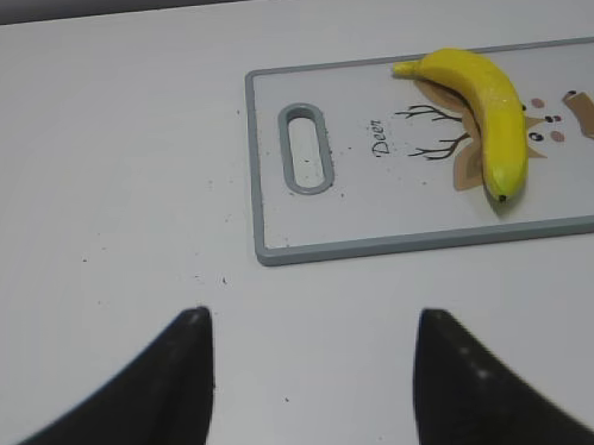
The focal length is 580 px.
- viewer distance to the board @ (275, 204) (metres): 0.445
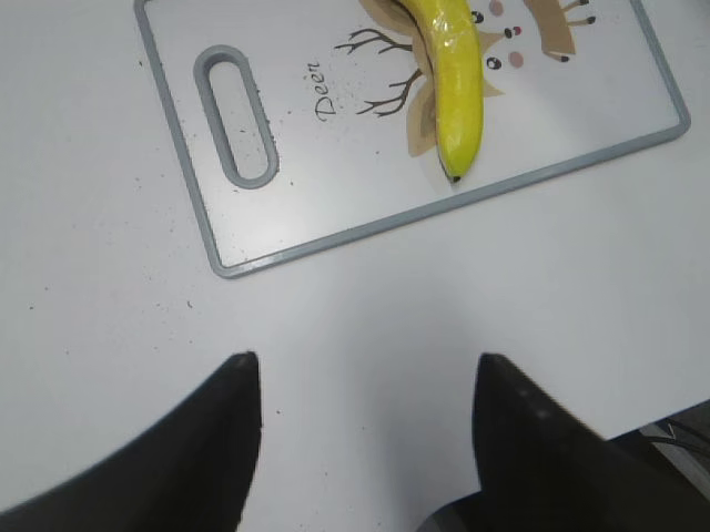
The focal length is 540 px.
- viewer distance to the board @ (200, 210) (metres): 0.382
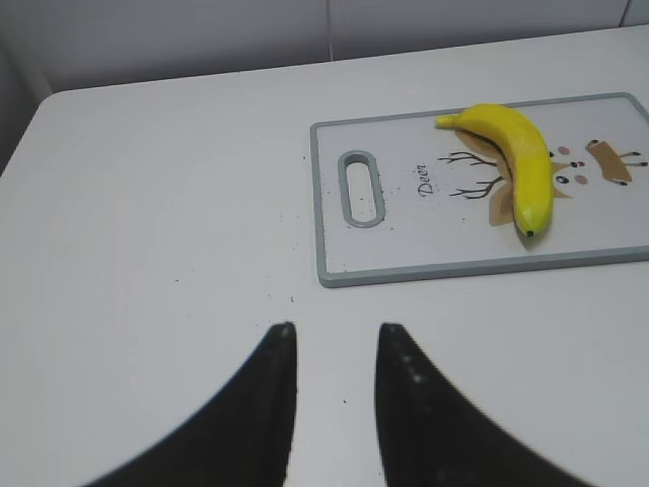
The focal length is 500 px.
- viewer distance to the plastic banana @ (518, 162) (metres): 0.449
